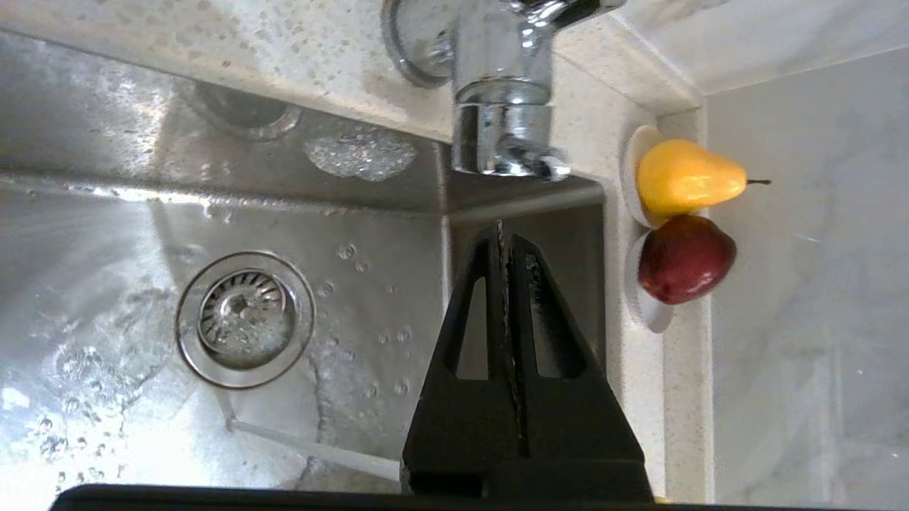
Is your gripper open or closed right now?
Closed, or very nearly so.
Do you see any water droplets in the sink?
Yes, there are droplets on the metal surface of the sink.
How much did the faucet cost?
I can't tell its price from a photo.
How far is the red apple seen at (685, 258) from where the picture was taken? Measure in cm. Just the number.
43
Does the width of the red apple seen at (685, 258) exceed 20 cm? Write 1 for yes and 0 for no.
0
